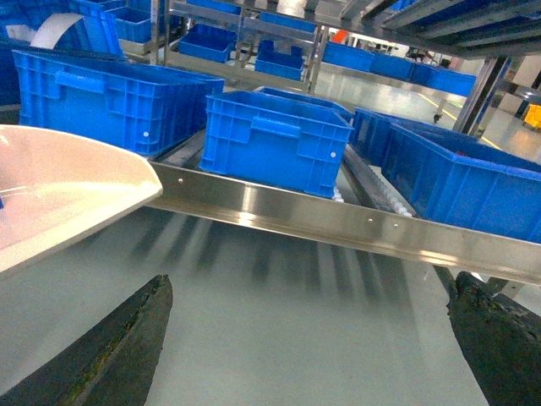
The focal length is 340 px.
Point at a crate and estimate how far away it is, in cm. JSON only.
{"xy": [265, 139], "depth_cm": 71.2}
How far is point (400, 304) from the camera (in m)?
1.020
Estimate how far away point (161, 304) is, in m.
0.091
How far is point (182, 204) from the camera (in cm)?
70.9
